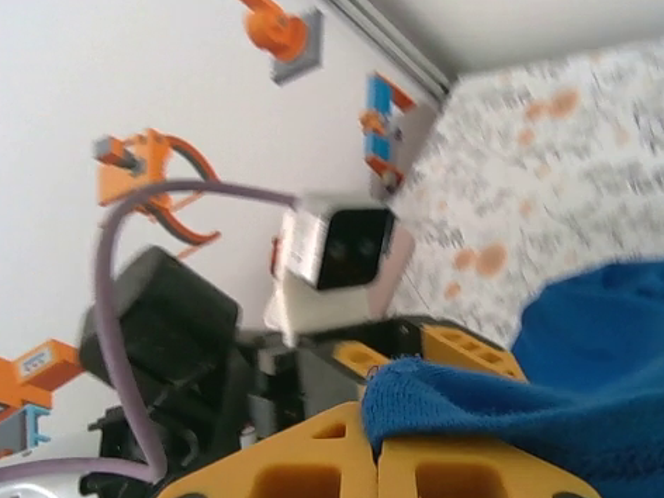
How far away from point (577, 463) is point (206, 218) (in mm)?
703

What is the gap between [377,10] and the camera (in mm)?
807

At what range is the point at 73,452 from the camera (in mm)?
328

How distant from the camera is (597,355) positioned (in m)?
0.374

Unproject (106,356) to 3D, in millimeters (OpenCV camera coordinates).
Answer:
(-109, 52, 279)

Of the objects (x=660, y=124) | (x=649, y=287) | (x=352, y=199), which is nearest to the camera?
(x=352, y=199)

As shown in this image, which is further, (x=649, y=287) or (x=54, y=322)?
(x=54, y=322)

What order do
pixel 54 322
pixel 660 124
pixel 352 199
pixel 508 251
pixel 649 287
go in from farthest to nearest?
pixel 54 322, pixel 508 251, pixel 660 124, pixel 649 287, pixel 352 199

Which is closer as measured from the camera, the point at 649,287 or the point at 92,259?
the point at 649,287

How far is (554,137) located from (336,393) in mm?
490

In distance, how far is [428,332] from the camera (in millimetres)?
258

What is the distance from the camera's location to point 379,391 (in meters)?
0.084

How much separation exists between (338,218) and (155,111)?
52.4 cm

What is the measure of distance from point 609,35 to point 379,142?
1.172 ft

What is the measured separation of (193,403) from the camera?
0.998ft

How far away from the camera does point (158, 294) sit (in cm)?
28.1

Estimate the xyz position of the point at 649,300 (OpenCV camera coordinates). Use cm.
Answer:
(21.7, 3.5, 36.4)

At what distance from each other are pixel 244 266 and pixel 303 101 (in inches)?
9.74

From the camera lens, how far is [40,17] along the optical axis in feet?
2.066

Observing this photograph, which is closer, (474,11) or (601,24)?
(601,24)

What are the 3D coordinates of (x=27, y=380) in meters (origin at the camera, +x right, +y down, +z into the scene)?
(-0.353, 0.152, 0.675)

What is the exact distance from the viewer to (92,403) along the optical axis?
0.712m

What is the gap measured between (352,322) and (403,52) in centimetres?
66.6
